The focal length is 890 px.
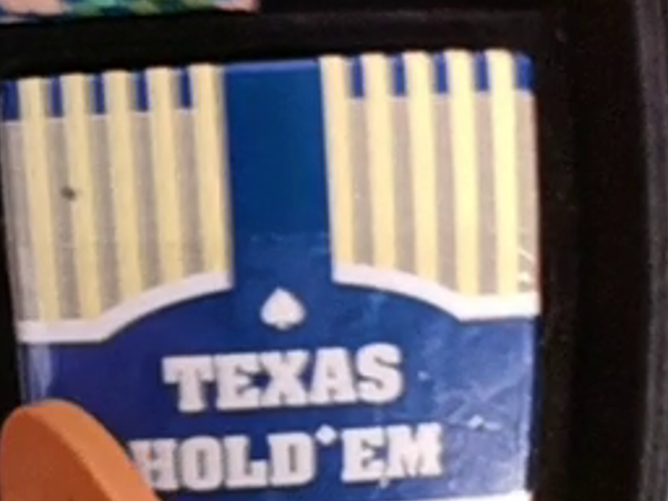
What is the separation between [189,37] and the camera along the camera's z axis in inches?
4.18

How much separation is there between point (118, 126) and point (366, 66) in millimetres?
30

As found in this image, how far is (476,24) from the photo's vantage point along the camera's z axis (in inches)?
4.38

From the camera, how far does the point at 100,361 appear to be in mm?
104

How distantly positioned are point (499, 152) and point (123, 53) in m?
0.05

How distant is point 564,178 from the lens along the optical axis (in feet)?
0.36

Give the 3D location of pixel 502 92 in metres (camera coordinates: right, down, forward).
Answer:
(0.021, -0.019, 0.105)

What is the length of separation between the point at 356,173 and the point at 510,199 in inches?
0.76

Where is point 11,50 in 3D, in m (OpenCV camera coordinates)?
(-0.040, -0.025, 0.104)

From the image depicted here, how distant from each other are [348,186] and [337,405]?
1.06 inches

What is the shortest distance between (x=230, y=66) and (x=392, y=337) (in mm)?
38

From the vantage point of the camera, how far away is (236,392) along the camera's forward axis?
0.11m

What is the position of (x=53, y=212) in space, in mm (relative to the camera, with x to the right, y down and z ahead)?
(-33, -4, 101)

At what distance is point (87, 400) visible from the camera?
0.344ft

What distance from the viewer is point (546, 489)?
115mm

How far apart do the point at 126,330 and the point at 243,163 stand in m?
0.02

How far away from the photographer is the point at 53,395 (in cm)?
10.4

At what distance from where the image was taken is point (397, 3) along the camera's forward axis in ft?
0.41
